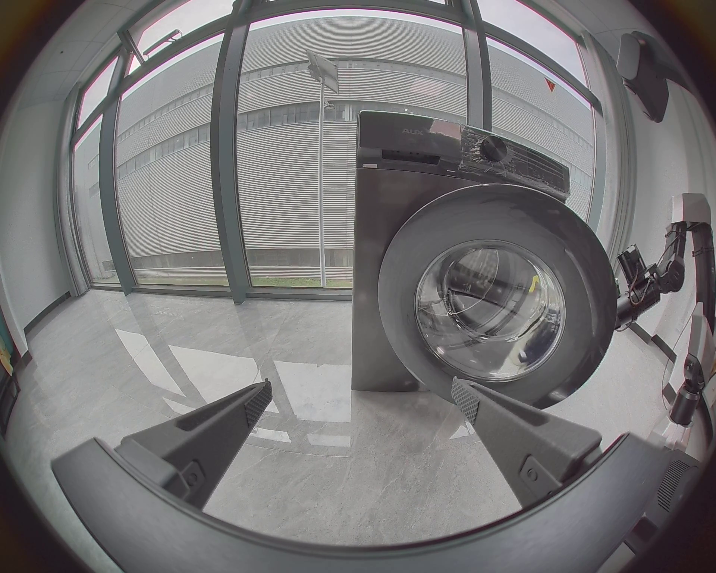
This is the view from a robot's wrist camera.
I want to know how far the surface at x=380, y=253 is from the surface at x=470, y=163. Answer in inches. 11.1 in
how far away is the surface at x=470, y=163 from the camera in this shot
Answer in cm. 33.3 cm
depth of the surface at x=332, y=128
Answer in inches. 35.2 in
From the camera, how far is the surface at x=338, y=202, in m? 1.083 m
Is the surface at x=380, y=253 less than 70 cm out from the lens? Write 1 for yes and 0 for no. 1
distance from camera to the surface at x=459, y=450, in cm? 46.2 cm
